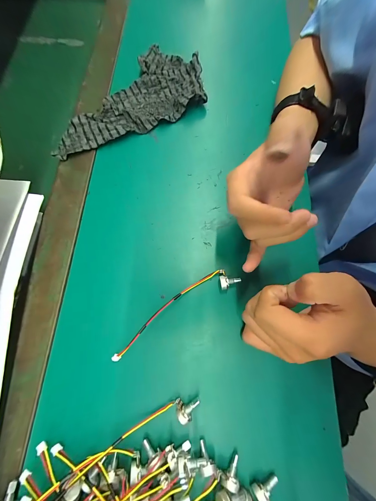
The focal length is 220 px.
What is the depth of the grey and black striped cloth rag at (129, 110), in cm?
32.9
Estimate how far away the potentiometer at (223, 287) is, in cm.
23.5
